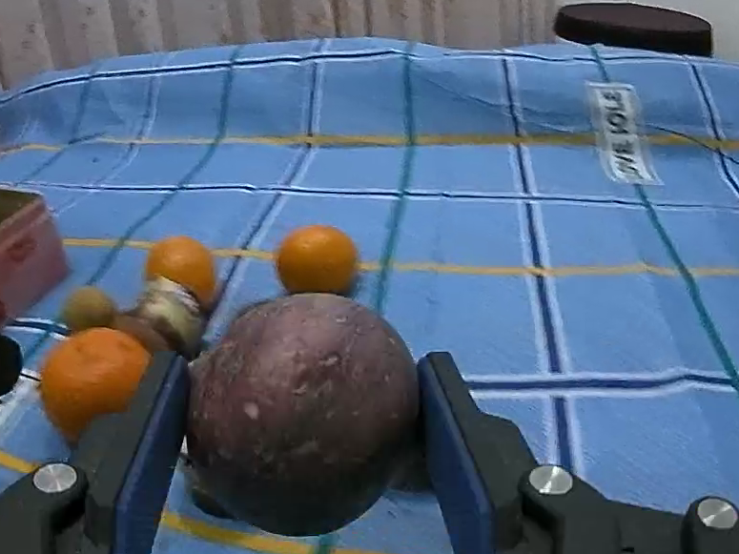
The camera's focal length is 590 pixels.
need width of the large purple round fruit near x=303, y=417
0.043 meters
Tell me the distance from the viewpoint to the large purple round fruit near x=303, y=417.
0.095 meters
